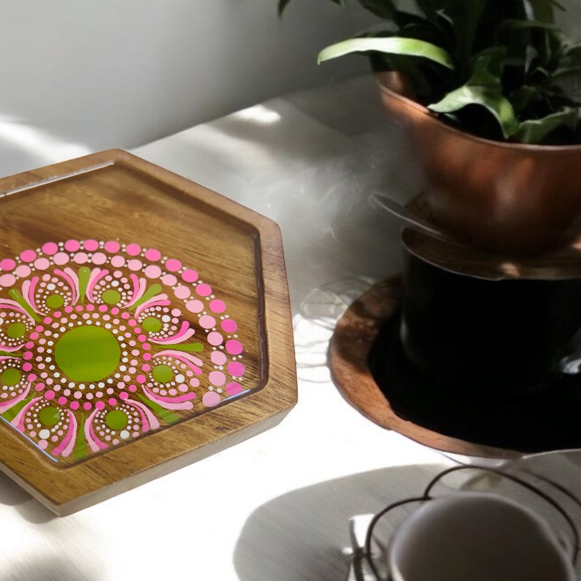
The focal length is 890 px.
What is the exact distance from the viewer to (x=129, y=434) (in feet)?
1.94

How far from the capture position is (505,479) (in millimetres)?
544

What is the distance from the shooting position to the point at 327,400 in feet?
2.15

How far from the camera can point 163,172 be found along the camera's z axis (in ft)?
2.69

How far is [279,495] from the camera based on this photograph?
0.58 meters

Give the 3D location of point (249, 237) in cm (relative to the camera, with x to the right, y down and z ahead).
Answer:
(-4, -5, 76)

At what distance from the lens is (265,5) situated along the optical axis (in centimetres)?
98

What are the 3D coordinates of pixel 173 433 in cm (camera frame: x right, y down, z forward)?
(-8, 10, 59)

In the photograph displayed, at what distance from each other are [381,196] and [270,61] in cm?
37

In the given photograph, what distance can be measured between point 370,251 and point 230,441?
10.7 inches

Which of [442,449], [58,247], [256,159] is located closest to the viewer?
[442,449]

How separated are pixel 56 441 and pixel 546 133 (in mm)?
404

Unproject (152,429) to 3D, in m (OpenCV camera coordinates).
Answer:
(-0.09, 0.09, 0.60)

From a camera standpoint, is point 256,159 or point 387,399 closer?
point 387,399

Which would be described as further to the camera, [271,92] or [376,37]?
[271,92]

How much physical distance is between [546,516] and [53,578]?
296 mm

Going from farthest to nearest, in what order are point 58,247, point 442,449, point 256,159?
point 256,159
point 58,247
point 442,449

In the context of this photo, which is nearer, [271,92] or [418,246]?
[418,246]

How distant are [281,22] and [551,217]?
483mm

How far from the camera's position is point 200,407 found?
0.61 metres

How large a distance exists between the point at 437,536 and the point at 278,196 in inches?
19.7

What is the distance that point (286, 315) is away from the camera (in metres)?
0.68

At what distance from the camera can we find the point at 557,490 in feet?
1.79
